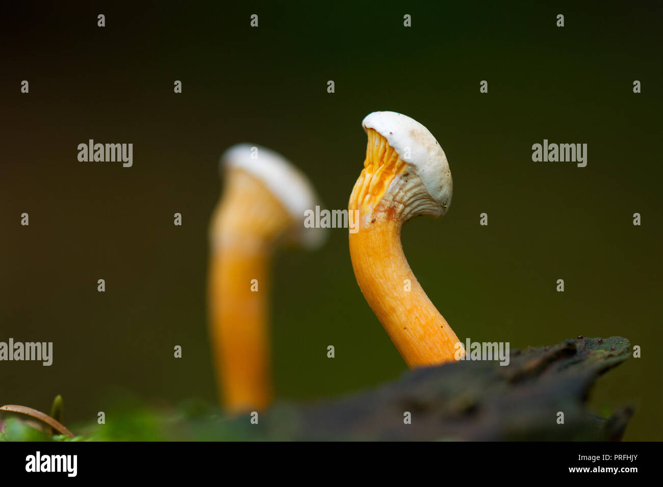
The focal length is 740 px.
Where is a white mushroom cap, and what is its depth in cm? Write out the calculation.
Pixel: (278, 185)
Edge pixels: (240, 143), (325, 235)
Span in the image = sqrt((325 - 240)^2 + (235 - 143)^2) = 125 px
Physical span ≈ 1.8 cm
Depth = focal length * physical span / span in the image = 740 * 1.8 / 125 = 10.7 cm
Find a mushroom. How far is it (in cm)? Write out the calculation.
Pixel: (248, 265)
Edge pixels: (232, 412), (264, 147)
Span in the image = sqrt((264 - 232)^2 + (412 - 147)^2) = 267 px
Physical span ≈ 3.9 cm
Depth = focal length * physical span / span in the image = 740 * 3.9 / 267 = 10.8 cm
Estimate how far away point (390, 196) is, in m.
0.088
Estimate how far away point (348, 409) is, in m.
0.069
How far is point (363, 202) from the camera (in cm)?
8.9
